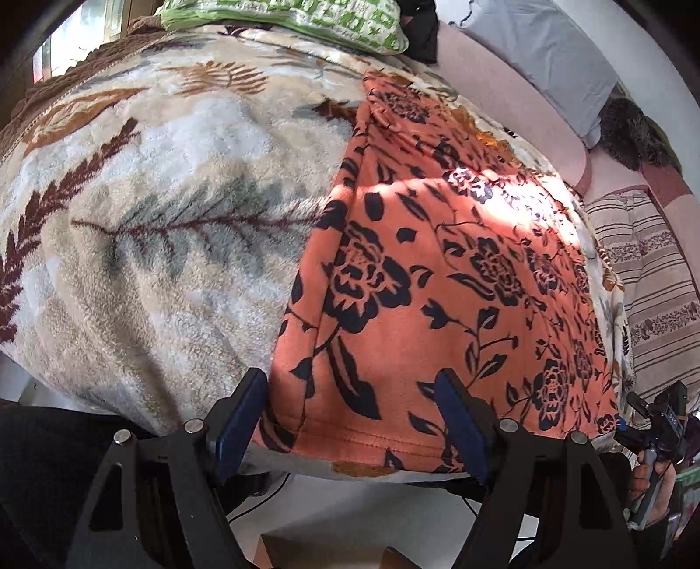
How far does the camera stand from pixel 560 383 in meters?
0.197

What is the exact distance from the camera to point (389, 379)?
0.464ft

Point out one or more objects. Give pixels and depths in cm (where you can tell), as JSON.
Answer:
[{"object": "leaf-patterned fleece blanket", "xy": [153, 197], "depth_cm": 11.8}, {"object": "striped cushion", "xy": [656, 285]}, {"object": "orange floral garment", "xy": [437, 272], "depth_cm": 17.8}, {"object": "green-and-white patterned pillow", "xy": [315, 22]}]

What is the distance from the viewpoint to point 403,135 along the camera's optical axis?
0.766 ft

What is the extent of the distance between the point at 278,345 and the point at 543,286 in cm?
28.6

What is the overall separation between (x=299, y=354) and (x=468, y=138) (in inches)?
15.22

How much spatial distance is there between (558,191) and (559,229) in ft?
1.054

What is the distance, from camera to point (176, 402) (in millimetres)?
102

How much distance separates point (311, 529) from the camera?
1.322ft

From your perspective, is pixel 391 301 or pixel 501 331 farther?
pixel 501 331

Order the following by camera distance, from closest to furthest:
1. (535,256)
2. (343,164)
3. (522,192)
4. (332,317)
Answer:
(332,317) → (343,164) → (535,256) → (522,192)

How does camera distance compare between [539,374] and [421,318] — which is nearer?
[421,318]

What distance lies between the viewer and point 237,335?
0.120 meters

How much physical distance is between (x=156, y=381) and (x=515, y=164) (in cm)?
60.6

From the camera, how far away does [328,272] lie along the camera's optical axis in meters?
0.140

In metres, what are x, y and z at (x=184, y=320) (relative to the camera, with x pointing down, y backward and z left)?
(0.009, -0.110, 0.078)

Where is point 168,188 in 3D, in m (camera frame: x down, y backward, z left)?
(-0.067, -0.123, 0.108)

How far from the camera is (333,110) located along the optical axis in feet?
0.749
